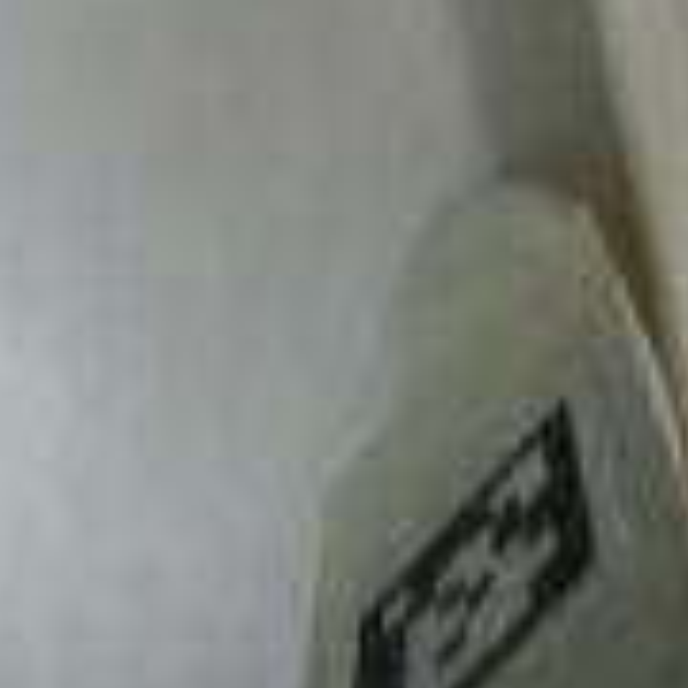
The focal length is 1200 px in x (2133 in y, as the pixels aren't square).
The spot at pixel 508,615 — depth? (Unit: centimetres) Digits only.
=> 8.9
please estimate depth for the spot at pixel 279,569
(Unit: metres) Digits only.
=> 0.159
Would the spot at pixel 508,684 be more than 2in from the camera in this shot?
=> Yes.
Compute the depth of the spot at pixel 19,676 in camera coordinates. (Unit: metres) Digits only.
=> 0.163
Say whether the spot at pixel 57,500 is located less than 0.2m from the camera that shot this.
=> Yes.
